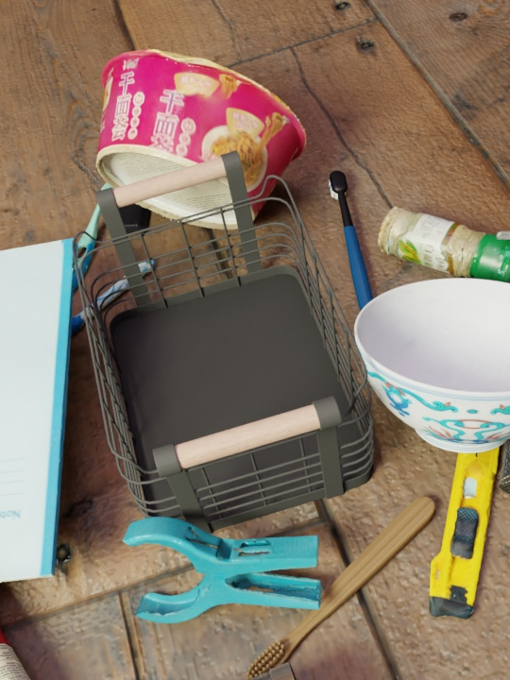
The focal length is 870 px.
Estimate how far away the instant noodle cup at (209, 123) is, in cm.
71.2
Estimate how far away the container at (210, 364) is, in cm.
60.4
